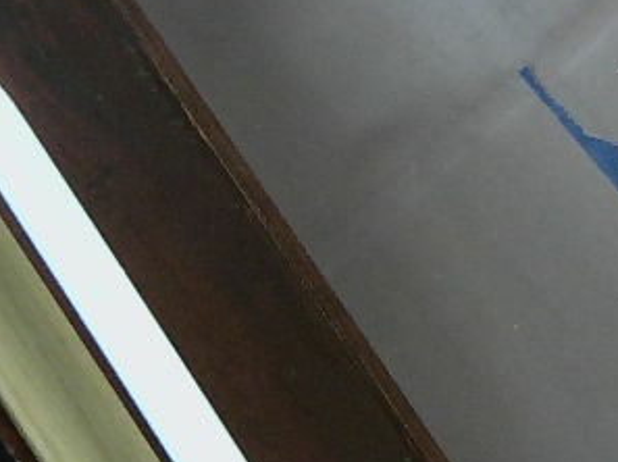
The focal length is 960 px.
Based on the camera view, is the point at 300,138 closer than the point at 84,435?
No

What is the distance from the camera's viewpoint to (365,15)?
0.343m

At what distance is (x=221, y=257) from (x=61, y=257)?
0.124m

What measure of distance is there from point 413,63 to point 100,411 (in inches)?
6.62

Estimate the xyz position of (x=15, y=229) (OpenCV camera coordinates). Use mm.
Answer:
(-77, 0, 259)

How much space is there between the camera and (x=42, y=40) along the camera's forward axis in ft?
1.077

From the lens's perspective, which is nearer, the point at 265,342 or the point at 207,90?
the point at 265,342

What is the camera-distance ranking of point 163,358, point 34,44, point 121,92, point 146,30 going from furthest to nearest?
point 146,30, point 121,92, point 34,44, point 163,358

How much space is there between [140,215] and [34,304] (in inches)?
3.15

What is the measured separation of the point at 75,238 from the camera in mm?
219

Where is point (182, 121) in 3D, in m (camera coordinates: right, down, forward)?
(-0.048, -0.041, 0.366)

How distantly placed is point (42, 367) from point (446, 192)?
0.544 ft

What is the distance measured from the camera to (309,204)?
0.374 metres

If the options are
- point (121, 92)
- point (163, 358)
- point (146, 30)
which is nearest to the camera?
point (163, 358)

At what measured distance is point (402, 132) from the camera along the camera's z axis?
0.349m

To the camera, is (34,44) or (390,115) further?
(390,115)

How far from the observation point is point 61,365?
0.783 ft

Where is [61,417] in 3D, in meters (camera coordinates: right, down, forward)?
(-0.057, 0.043, 0.231)

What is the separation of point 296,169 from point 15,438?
175 mm

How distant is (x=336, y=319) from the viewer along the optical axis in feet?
1.216

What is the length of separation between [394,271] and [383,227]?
17mm

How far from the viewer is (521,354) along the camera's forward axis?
1.149ft

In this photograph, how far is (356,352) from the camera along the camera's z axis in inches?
14.54
